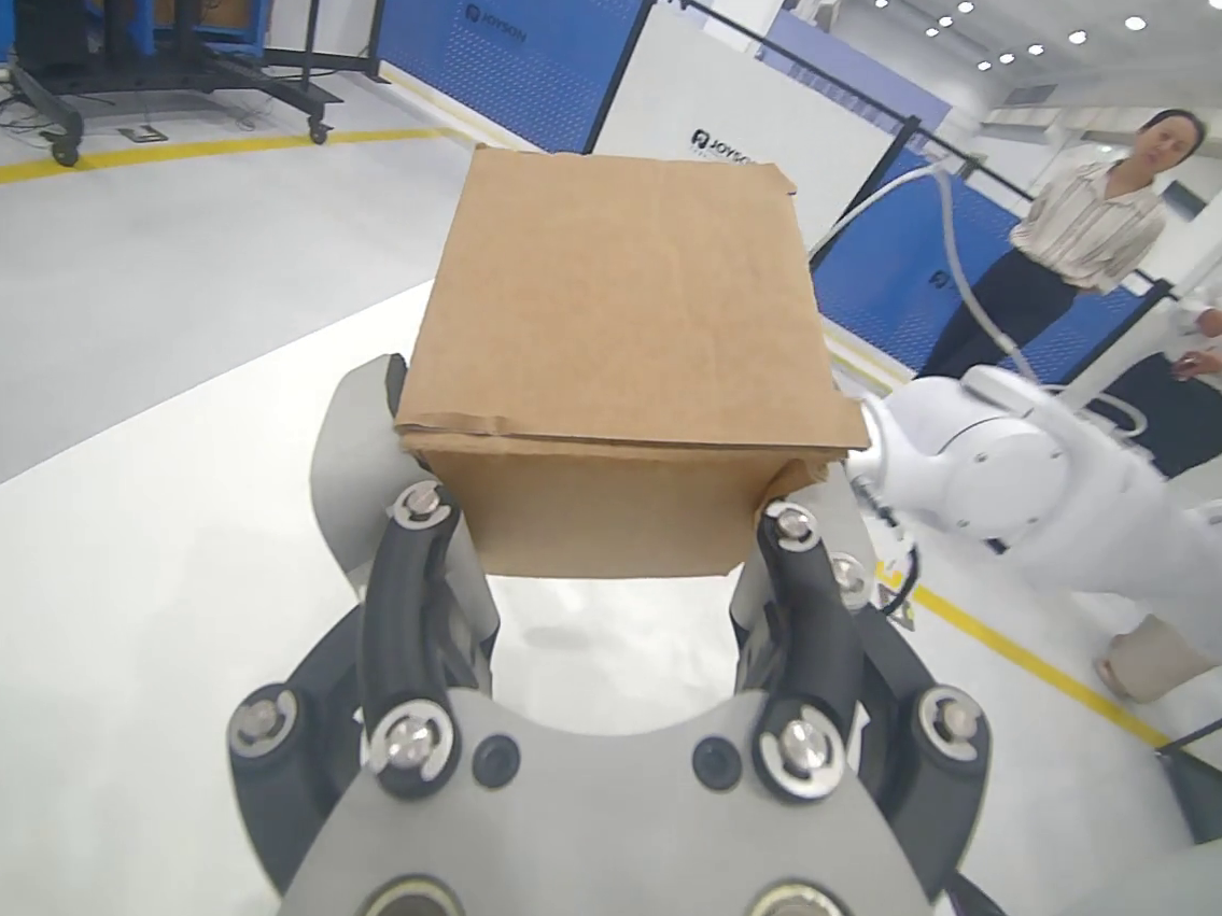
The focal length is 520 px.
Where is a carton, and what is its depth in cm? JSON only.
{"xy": [620, 338], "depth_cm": 9.7}
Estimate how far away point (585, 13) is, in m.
2.673
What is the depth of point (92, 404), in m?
0.944
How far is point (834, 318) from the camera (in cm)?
301.1
